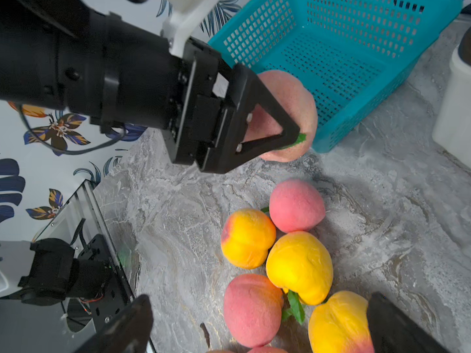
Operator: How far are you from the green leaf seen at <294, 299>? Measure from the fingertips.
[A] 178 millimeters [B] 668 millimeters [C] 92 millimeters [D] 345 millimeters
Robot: A
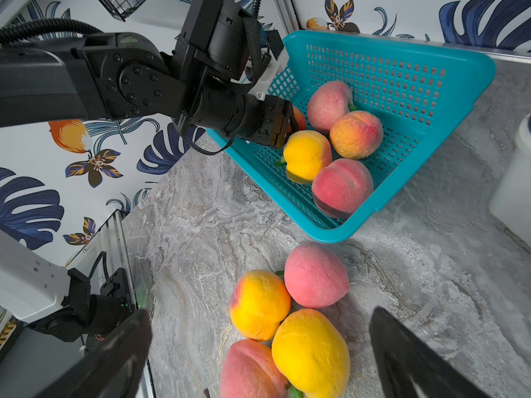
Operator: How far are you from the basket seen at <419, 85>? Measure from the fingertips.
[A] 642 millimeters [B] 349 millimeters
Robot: B
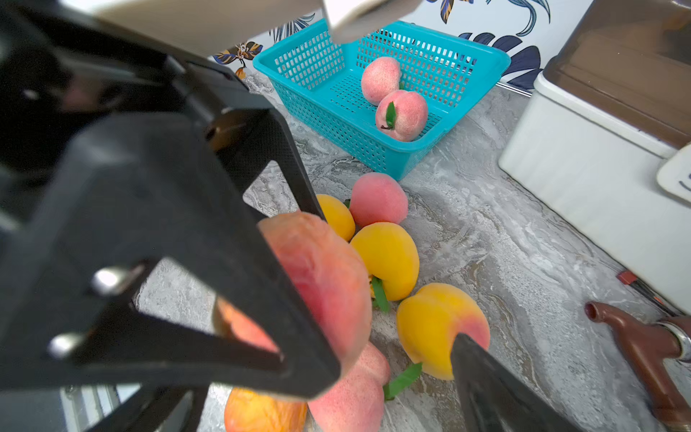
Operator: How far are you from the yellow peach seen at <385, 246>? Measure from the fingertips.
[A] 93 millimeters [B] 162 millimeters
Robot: B
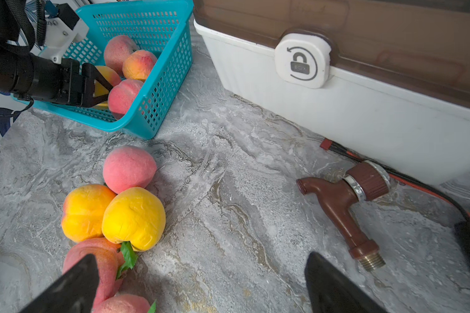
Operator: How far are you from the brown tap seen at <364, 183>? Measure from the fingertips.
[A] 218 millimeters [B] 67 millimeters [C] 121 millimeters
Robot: A
